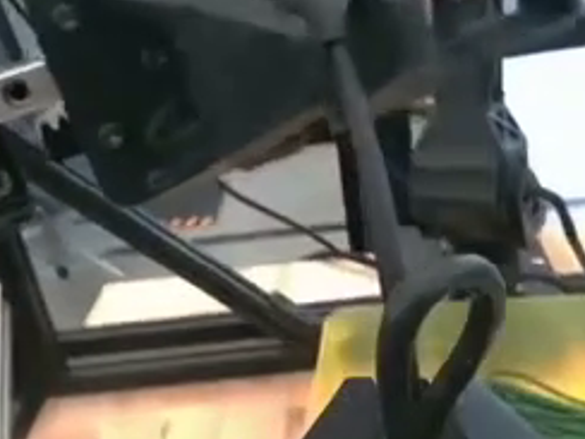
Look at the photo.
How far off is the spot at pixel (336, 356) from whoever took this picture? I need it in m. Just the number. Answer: 0.531
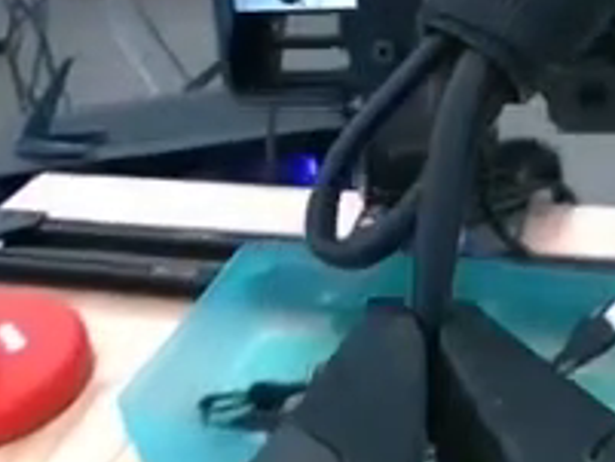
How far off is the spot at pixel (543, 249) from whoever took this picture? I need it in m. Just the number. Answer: 0.735
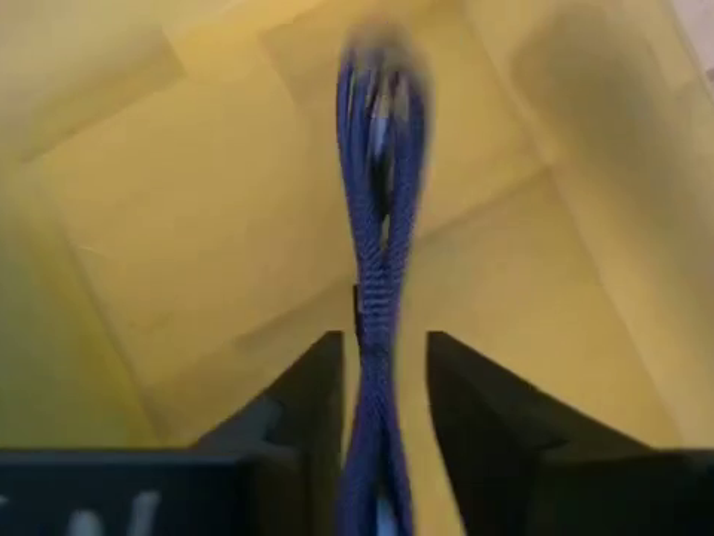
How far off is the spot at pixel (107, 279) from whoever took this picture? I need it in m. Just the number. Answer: 0.168
